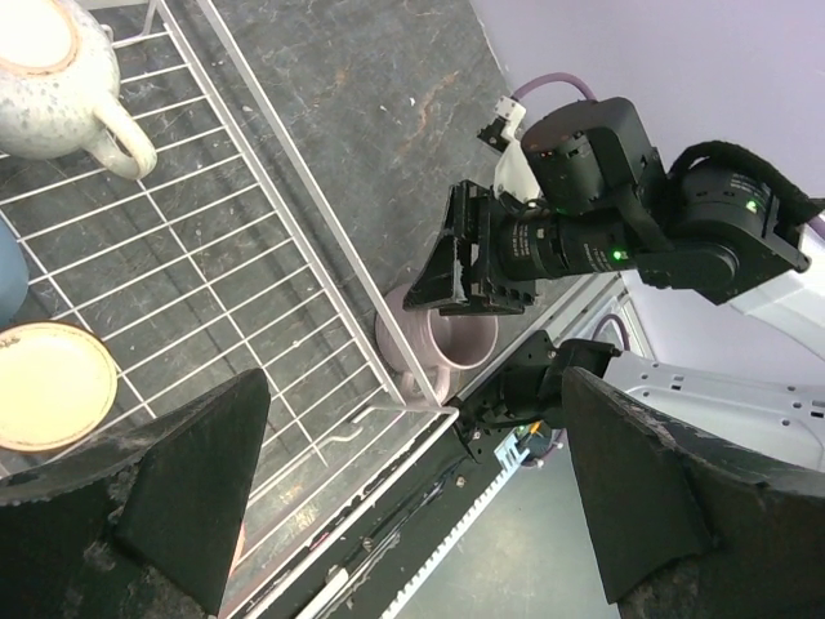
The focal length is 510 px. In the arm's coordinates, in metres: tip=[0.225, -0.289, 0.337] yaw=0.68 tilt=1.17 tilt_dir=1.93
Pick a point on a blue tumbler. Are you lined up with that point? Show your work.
Blue tumbler: pixel (7, 283)
Spot straight below the gripper: (178, 394)
Offset right in the picture ≈ -0.110 m
Offset up in the picture ≈ 0.055 m
Picture right, in the arm's axes = (cos(yaw), sin(yaw)) = (cos(0.68), sin(0.68)) = (0.778, 0.629)
Picture up, in the arm's axes = (-sin(yaw), cos(yaw)) = (-0.629, 0.778)
Move = offset right × picture right + offset up × picture up = -0.110 × (0.778, 0.629) + 0.055 × (-0.629, 0.778) = (-0.120, -0.026) m
Goal = tip + move = (0.225, -0.289) + (-0.120, -0.026) = (0.105, -0.315) m
Length of the move = √((-0.120)² + (-0.026)²) = 0.123 m
Lined up (within 0.02 m)? 0.123 ≥ 0.02, so no
